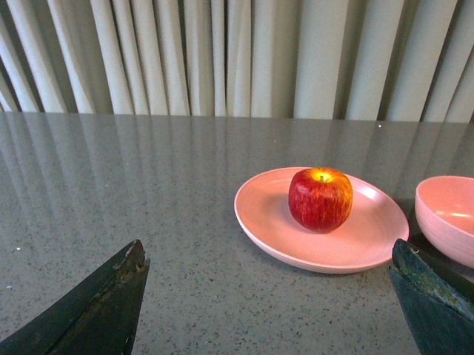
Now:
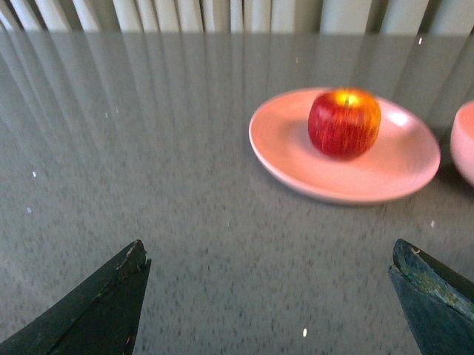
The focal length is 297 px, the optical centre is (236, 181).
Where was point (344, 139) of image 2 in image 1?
[321, 212]
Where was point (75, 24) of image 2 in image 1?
[72, 107]
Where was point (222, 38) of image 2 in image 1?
[207, 121]
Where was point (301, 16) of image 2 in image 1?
[277, 104]
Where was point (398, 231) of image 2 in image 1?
[379, 298]
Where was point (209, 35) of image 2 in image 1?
[195, 117]
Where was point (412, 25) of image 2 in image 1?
[371, 112]
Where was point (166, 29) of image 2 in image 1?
[156, 111]
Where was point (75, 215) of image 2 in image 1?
[59, 291]
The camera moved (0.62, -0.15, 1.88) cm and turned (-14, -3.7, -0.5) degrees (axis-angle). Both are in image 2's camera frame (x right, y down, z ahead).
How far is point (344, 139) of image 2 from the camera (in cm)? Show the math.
Same point in image 1: (321, 212)
Lens distortion: small
Without the rotation = (321, 212) rotated by (14, 3.7, 0.5) degrees = (343, 140)
Parallax in x = 343 − 344 = -1 px, too small to triangulate
Depth by eye ≈ 27.8 cm
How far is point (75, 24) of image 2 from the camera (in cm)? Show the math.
Same point in image 1: (72, 107)
Lens distortion: small
Without the rotation = (72, 107) rotated by (14, 3.7, 0.5) degrees = (83, 26)
Parallax in x = 83 − 75 = 8 px, too small to triangulate
Depth by eye ≈ 68.3 cm
